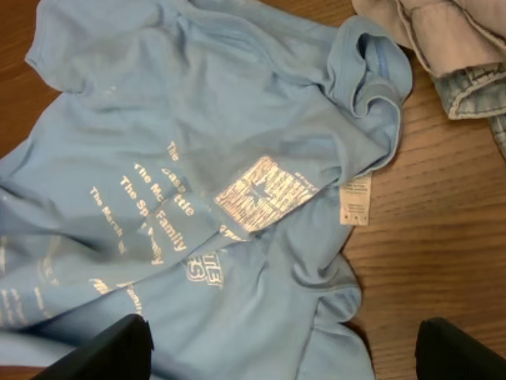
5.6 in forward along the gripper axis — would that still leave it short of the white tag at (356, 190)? yes
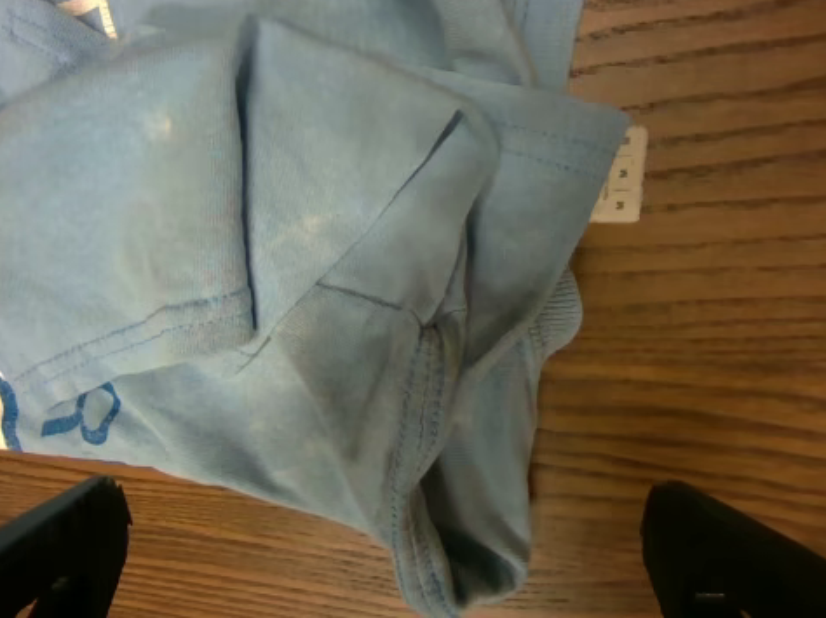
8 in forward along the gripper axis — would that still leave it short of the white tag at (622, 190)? no
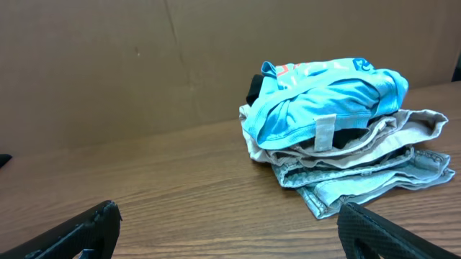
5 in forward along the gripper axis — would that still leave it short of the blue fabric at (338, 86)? yes
